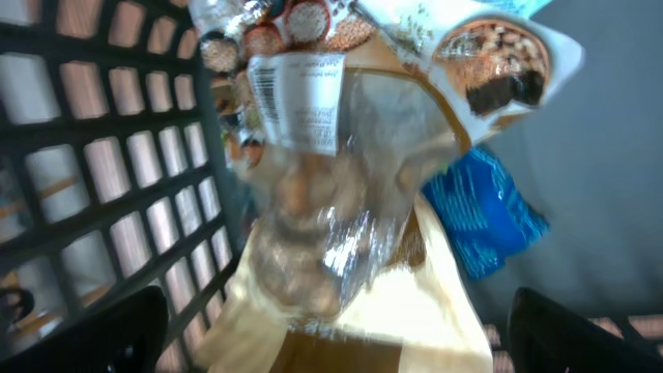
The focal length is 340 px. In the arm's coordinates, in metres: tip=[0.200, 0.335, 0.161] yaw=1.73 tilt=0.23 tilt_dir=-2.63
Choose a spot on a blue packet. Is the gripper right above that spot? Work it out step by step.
Blue packet: pixel (493, 226)
Spot straight below the gripper: (340, 234)
Offset right in the picture ≈ 0.086 m
Offset up in the picture ≈ -0.012 m, ignoring height (the point only appears above the landing spot because of the viewpoint)
Picture right, in the arm's axes = (cos(yaw), sin(yaw)) = (cos(1.73), sin(1.73)) = (-0.159, 0.987)
Picture up, in the arm's axes = (-sin(yaw), cos(yaw)) = (-0.987, -0.159)
Move = offset right × picture right + offset up × picture up = 0.086 × (-0.159, 0.987) + (-0.012) × (-0.987, -0.159) = (-0.002, 0.087) m
Target = tip + move = (0.200, 0.335) + (-0.002, 0.087) = (0.198, 0.422) m
Length of the move = √((-0.002)² + 0.087²) = 0.087 m
Lined up (within 0.02 m)? 0.087 ≥ 0.02, so no
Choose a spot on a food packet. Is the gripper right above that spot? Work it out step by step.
Food packet: pixel (378, 84)
Spot straight below the gripper: (340, 234)
Offset right in the picture ≈ 0.014 m
Offset up in the picture ≈ 0.064 m
Picture right, in the arm's axes = (cos(yaw), sin(yaw)) = (cos(1.73), sin(1.73)) = (-0.159, 0.987)
Picture up, in the arm's axes = (-sin(yaw), cos(yaw)) = (-0.987, -0.159)
Move = offset right × picture right + offset up × picture up = 0.014 × (-0.159, 0.987) + 0.064 × (-0.987, -0.159) = (-0.065, 0.004) m
Target = tip + move = (0.200, 0.335) + (-0.065, 0.004) = (0.135, 0.339) m
Length of the move = √((-0.065)² + 0.004²) = 0.065 m
Lined up (within 0.02 m)? 0.065 ≥ 0.02, so no
